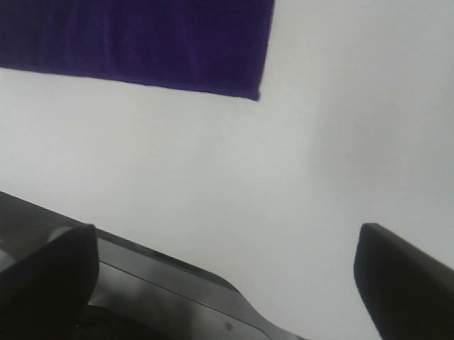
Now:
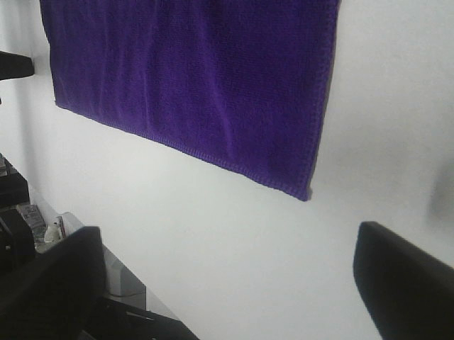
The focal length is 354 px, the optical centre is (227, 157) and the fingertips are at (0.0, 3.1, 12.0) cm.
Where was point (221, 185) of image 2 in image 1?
[186, 104]
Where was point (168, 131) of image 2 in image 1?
[130, 68]
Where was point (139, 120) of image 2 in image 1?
[94, 64]
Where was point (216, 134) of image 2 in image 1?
[181, 65]
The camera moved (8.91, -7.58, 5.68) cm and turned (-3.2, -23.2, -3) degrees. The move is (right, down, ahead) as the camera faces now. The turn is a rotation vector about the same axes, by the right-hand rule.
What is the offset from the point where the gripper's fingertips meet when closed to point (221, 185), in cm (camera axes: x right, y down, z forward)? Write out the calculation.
In image 1: (186, 104)
Lens distortion: small
Corrected for the turn = (186, 104) rotated by (3.2, 23.2, 3) degrees = (336, 83)
Disparity in x = 336 − 221 = 115 px
Pixels from centre = 336 − 227 = 109 px
Depth = (focal length × move right − pixels from centre × move ahead) ÷ disparity = (354 × 8.91 − 109 × 5.68) ÷ 115 = (3154.14 − 619.12) ÷ 115 = 2535.02 ÷ 115 = 22.0 cm
Right of the camera = (x − centre x) × depth ÷ focal length = (221 − 227) × 22.0 ÷ 354 = -0.4 cm
Down from the camera = (y − centre y) × depth ÷ focal length = (185 − 157) × 22.0 ÷ 354 = 1.7 cm
Offset = (right, down, depth) − fingertips = (-0.4, 1.7, 22.0) − (0.0, 3.1, 12.0) = (-0.4, -1.4, 10.0) cm
If I closed now, would that point be between the fingertips? no
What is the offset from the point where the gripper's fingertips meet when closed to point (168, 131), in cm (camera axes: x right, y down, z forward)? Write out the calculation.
In image 1: (130, 68)
Lens distortion: small
Corrected for the turn = (130, 68) rotated by (3.2, 23.2, 3) degrees = (281, 48)
Disparity in x = 281 − 168 = 113 px
Pixels from centre = 281 − 227 = 54 px
Depth = (focal length × move right − pixels from centre × move ahead) ÷ disparity = (354 × 8.91 − 54 × 5.68) ÷ 113 = (3154.14 − 306.72) ÷ 113 = 2847.42 ÷ 113 = 25.2 cm
Right of the camera = (x − centre x) × depth ÷ focal length = (168 − 227) × 25.2 ÷ 354 = -4.2 cm
Down from the camera = (y − centre y) × depth ÷ focal length = (131 − 157) × 25.2 ÷ 354 = -1.9 cm
Offset = (right, down, depth) − fingertips = (-4.2, -1.9, 25.2) − (0.0, 3.1, 12.0) = (-4.2, -5.0, 13.2) cm
If I closed now, would that point be between the fingertips? no
